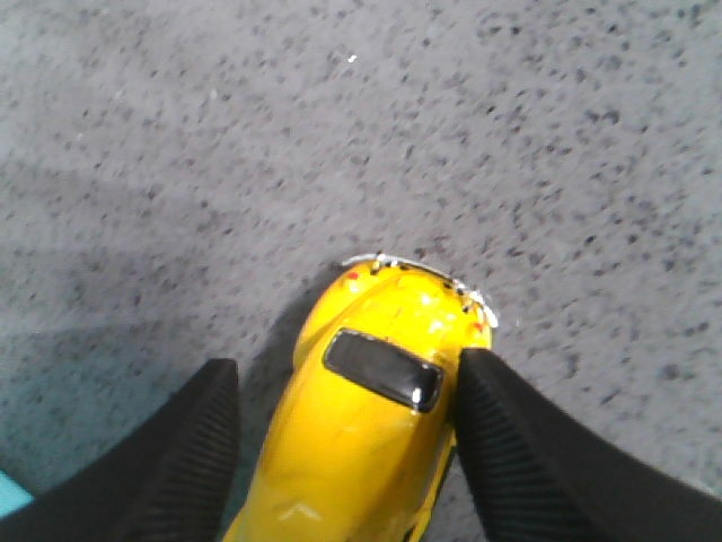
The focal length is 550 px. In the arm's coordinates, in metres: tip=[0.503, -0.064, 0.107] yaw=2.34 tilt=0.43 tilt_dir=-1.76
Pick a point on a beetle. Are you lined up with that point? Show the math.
Beetle: at (371, 442)
Going straight down, the gripper lands at: (359, 406)
Offset right in the picture ≈ 0.005 m
Offset up in the picture ≈ -0.003 m
Picture right, in the arm's axes = (cos(yaw), sin(yaw)) = (cos(2.34), sin(2.34)) = (-0.696, 0.718)
Picture up, in the arm's axes = (-sin(yaw), cos(yaw)) = (-0.718, -0.696)
Move = offset right * picture right + offset up * picture up = 0.005 * (-0.696, 0.718) + (-0.003) * (-0.718, -0.696) = (-0.001, 0.006) m
New position = tip + move = (0.503, -0.064) + (-0.001, 0.006) = (0.502, -0.058) m
Length of the move = sqrt((-0.001)^2 + 0.006^2) = 0.006 m
Lined up (within 0.02 m)? 0.006 < 0.02, so yes
